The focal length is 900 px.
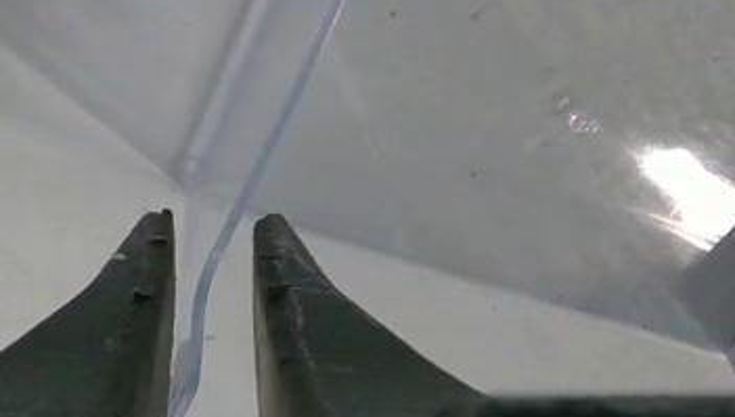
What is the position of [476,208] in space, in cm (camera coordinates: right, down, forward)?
(2.2, -0.1, 19.9)

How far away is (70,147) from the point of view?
17.5cm

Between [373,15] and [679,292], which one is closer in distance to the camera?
[373,15]

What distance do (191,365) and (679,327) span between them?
11.5 cm

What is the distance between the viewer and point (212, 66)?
0.169 metres

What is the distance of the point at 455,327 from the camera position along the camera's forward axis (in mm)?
219

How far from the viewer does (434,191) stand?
0.638 feet

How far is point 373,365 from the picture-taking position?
8.6 centimetres

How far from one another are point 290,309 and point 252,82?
8.1 centimetres

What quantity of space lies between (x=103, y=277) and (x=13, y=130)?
2.99 inches

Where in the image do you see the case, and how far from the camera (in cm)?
(566, 93), 18.5 cm

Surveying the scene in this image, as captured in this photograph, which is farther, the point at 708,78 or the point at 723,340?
the point at 723,340

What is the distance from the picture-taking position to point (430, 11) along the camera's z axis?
169 millimetres

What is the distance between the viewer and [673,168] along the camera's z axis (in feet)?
0.655

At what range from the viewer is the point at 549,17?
174 mm

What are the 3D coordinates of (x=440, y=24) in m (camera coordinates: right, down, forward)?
(0.013, -0.035, 0.171)

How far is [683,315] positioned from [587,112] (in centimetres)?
6.5

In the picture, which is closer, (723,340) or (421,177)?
(421,177)
